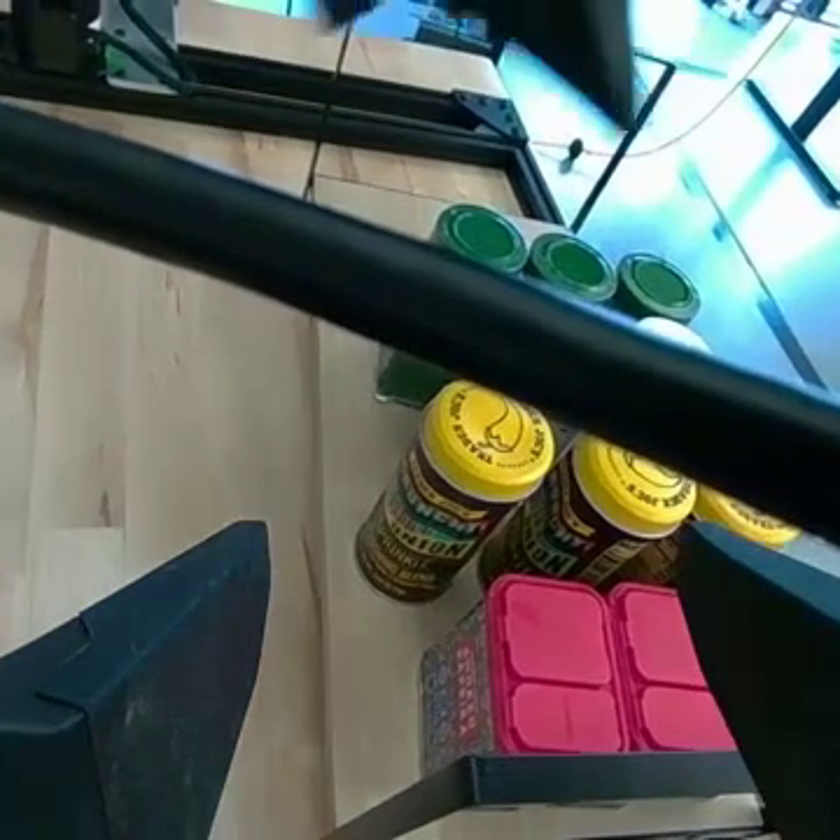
Q: How far am I from the red tins at 582,666, measured at the fingertips? (in millimetres)
A: 173 mm.
